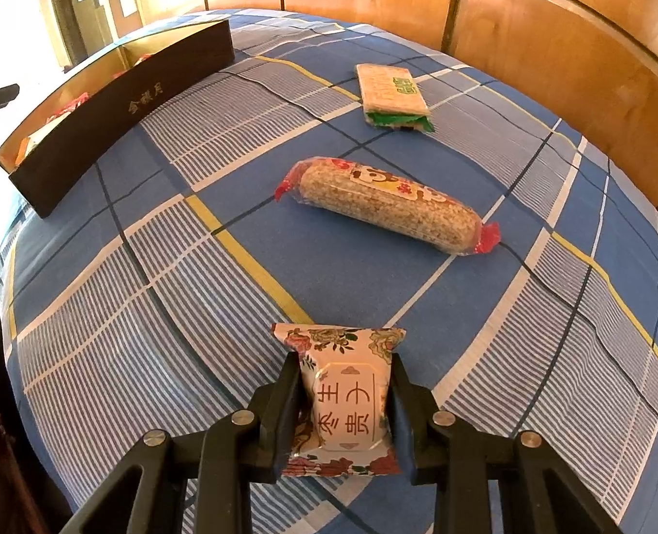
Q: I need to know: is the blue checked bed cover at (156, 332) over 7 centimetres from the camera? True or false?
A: True.
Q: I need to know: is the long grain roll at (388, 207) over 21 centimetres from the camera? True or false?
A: False.
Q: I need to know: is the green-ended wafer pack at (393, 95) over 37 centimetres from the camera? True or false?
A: False.
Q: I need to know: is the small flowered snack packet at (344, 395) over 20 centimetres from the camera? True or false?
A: False.
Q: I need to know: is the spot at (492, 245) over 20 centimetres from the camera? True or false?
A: False.
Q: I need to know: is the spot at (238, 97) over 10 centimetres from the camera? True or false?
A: True.
